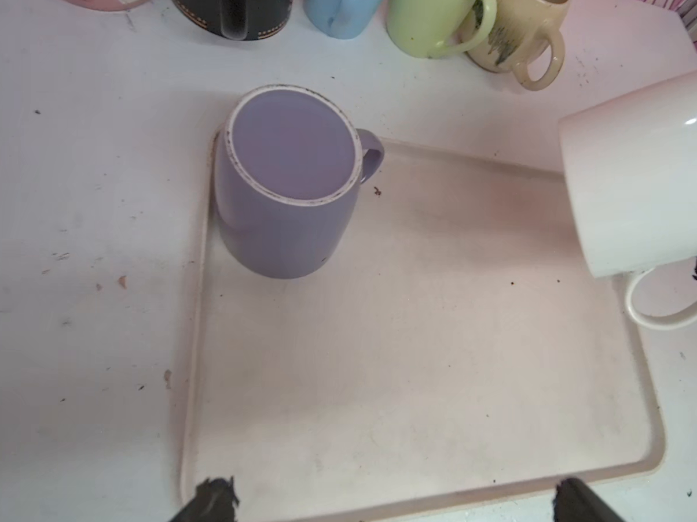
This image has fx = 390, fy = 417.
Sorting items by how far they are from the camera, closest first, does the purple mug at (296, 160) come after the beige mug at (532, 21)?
no

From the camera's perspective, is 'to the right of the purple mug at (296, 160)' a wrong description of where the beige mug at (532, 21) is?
no

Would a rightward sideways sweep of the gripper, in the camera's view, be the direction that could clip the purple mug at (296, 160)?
no

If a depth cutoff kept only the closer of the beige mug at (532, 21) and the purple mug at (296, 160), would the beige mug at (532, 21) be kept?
no

